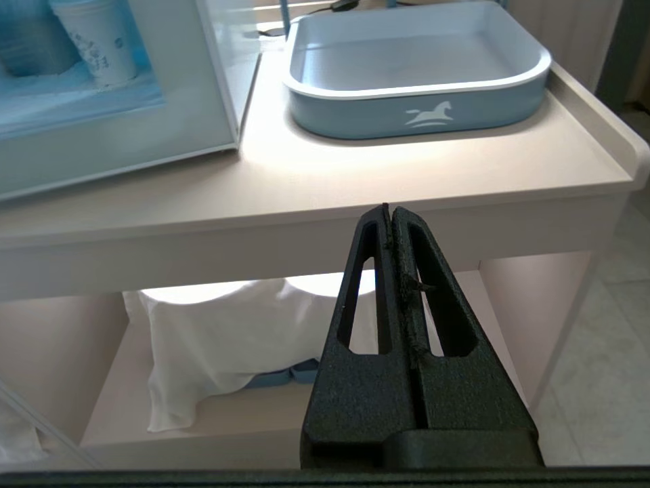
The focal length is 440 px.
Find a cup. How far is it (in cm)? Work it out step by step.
Position in the image: (80, 21)
Endpoints: (75, 45), (126, 30)
Apparent span = sqrt((126 - 75)**2 + (45 - 30)**2) = 53 px
True span ~ 6.4 cm
Depth = focal length * true span / apparent span = 440 * 6.4 / 53 = 53.1 cm
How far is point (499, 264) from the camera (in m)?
0.864
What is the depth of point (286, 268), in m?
0.496
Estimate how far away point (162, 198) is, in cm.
46.7
